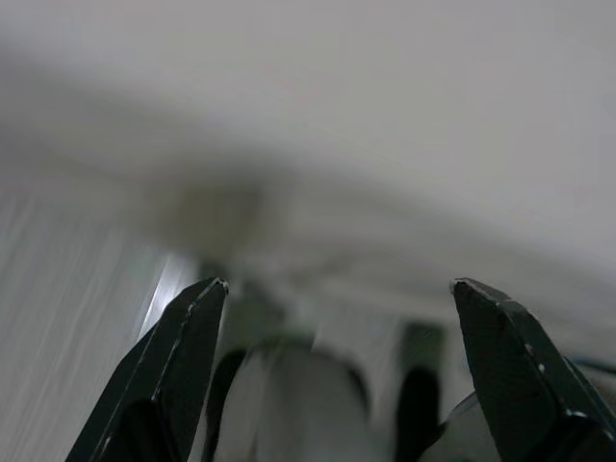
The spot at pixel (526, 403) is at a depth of 7.4 centimetres.
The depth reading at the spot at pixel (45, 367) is 50.1 centimetres.
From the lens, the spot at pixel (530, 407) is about 7.2 centimetres away.
